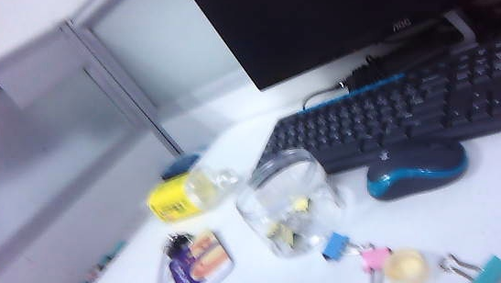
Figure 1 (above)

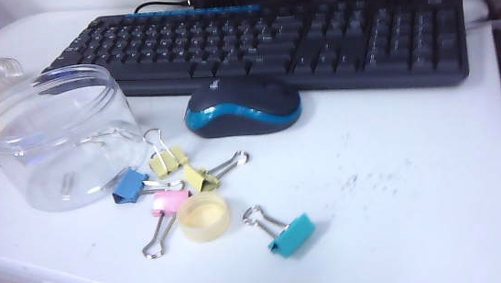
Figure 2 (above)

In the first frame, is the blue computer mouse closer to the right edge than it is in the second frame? yes
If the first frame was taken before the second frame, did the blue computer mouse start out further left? no
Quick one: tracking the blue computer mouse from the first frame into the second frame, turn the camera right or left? left
